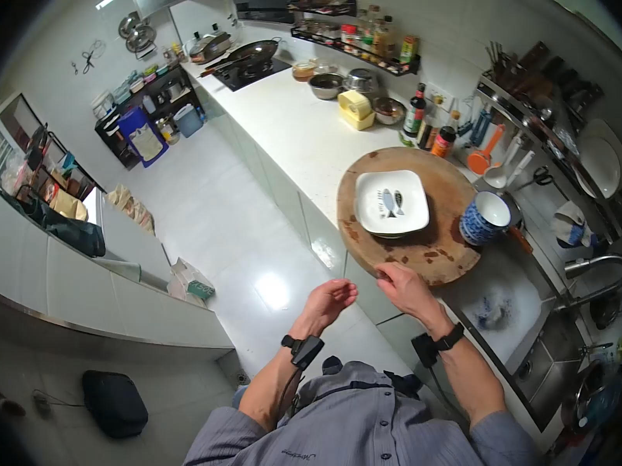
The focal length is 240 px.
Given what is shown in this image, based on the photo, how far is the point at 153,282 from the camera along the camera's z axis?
1.146 m

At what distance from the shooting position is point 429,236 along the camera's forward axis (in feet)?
1.994

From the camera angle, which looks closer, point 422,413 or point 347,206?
point 422,413

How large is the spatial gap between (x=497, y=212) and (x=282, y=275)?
4.116 ft

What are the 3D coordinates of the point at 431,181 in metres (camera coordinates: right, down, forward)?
(0.376, -0.165, 0.672)

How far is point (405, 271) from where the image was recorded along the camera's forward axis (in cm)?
42.8

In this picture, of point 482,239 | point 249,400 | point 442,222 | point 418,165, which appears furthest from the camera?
point 418,165

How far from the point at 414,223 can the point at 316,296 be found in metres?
0.302

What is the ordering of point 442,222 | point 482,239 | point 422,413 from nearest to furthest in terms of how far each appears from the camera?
point 422,413 → point 482,239 → point 442,222

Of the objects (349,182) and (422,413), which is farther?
(349,182)

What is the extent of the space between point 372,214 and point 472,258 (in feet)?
1.070

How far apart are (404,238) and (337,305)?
258 millimetres

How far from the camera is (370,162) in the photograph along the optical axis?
740 millimetres

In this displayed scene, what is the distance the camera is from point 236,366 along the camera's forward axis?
4.254 feet

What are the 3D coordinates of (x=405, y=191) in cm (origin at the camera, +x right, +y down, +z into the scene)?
(25.8, -11.5, 61.4)

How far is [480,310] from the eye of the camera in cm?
65.8

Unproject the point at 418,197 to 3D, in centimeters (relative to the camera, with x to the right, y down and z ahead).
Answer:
(28.6, -9.7, 59.0)

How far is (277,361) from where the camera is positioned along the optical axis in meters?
0.407

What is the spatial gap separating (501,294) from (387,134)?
77.5cm

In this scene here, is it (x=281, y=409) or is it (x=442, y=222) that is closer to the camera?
(x=281, y=409)

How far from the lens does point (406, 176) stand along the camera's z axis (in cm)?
61.4

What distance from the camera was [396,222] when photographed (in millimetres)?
586

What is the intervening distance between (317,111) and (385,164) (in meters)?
0.487
